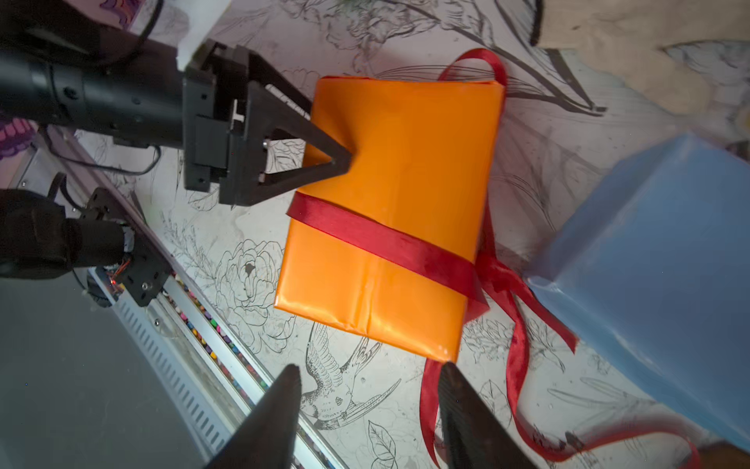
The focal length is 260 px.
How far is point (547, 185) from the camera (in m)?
0.257
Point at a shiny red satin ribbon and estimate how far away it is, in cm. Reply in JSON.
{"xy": [382, 239], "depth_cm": 18.1}
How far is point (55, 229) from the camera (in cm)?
31.3
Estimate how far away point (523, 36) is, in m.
0.272
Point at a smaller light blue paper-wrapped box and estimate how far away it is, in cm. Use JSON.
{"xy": [658, 284], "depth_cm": 16.6}
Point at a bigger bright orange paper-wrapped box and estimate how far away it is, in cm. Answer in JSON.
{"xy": [390, 195], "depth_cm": 18.5}
